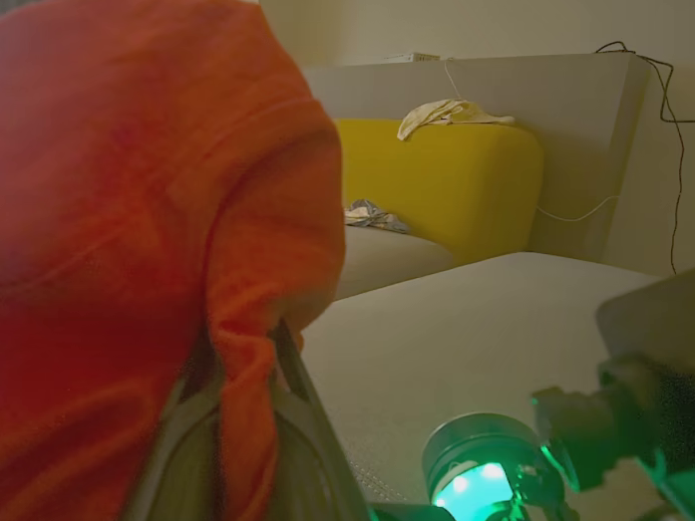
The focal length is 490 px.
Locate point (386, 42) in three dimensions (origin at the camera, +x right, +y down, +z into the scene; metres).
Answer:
(0.153, -0.904, 2.092)

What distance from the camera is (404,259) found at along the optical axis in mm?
1190

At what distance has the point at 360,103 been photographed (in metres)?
1.867

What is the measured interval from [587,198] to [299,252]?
1.533m

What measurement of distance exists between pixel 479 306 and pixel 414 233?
652mm

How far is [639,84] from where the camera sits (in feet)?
4.790

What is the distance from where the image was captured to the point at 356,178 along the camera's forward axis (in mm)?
1584

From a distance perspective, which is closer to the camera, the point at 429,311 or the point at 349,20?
the point at 429,311

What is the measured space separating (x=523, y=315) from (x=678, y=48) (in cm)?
115.5

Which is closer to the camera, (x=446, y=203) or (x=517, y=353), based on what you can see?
(x=517, y=353)

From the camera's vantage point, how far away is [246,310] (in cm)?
9.1

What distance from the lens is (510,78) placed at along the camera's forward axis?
155.5cm

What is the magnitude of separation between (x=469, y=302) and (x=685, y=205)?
1014 mm

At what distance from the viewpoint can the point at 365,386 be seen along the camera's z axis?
1.838ft

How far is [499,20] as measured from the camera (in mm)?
1814

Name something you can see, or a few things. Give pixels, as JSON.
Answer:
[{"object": "red clothing", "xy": [42, 256]}]

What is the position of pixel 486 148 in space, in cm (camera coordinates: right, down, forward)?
(35.6, -29.4, 137.4)

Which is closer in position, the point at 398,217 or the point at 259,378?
the point at 259,378
